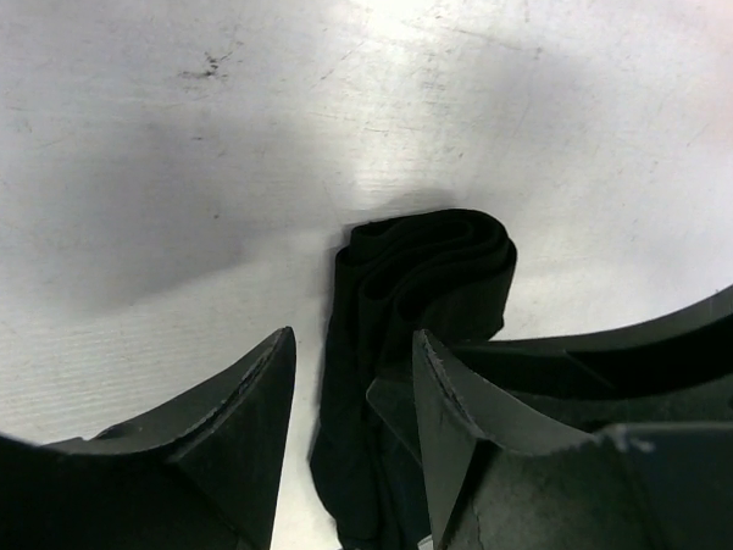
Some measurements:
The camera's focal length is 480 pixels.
> I want to know how far pixel [176, 122] is from the camera.
a) 21 centimetres
b) 9 centimetres
c) 14 centimetres
c)
> Along the viewing direction, how far away is pixel [681, 279]?
a) 25 centimetres
b) 9 centimetres
c) 15 centimetres
d) 42 centimetres
d)
> What's the camera depth reading for pixel [568, 120]?
a) 15 centimetres
b) 23 centimetres
b)
